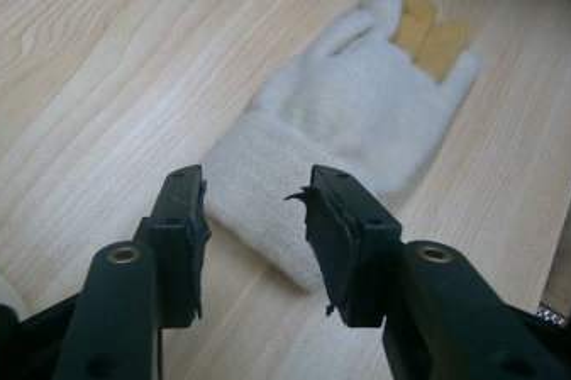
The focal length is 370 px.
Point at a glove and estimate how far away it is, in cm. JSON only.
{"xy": [349, 112], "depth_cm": 18.0}
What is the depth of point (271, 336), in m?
0.146
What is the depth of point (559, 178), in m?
0.197
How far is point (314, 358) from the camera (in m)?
0.144
